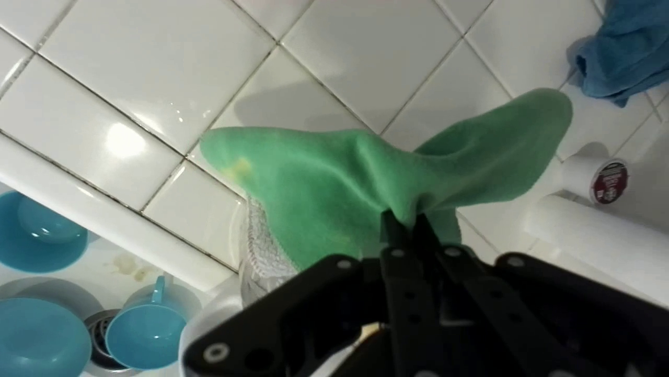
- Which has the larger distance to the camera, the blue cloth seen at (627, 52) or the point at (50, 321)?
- The point at (50, 321).
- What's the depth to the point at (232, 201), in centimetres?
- About 31.1 cm.
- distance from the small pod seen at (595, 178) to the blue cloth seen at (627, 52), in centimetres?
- About 11.7 cm.
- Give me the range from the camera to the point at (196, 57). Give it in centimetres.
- About 27.2 cm.
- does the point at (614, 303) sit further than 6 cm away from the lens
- Yes.
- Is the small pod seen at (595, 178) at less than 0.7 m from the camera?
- Yes.
